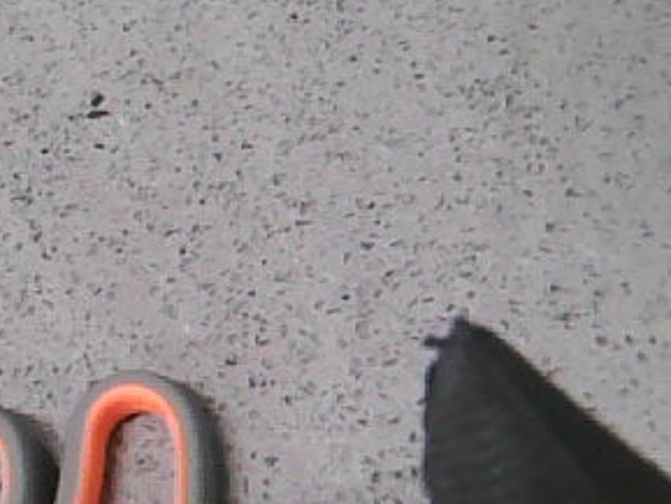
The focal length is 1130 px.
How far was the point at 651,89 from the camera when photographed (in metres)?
0.276

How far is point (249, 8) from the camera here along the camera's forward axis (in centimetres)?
31.5

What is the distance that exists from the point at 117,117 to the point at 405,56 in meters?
0.079

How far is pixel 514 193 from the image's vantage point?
0.878ft

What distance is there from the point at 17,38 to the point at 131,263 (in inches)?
3.72

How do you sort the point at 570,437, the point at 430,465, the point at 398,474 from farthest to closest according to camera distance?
the point at 398,474
the point at 430,465
the point at 570,437

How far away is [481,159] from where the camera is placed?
0.274m

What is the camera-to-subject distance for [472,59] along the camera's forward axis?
29.1 centimetres

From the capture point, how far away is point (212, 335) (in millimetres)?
262

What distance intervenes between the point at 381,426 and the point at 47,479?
0.235ft

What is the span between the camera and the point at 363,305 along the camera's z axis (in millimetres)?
259

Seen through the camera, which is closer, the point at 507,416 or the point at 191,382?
the point at 507,416

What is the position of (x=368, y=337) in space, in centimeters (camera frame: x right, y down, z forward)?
(0.7, 1.8, 25.5)

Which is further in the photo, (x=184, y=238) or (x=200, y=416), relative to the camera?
(x=184, y=238)

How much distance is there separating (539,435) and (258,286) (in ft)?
0.577

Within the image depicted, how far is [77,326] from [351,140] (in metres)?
0.081

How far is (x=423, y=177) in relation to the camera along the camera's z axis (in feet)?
0.900

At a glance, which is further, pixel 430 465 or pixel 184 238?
pixel 184 238

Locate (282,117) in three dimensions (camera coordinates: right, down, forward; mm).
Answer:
(-13, -35, 292)

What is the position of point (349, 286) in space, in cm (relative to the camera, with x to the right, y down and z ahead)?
(0.3, 0.8, 26.2)

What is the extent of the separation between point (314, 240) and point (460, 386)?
16.6 cm

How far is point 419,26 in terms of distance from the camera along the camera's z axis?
0.300 meters

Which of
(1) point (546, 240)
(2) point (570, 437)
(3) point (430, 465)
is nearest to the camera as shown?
(2) point (570, 437)
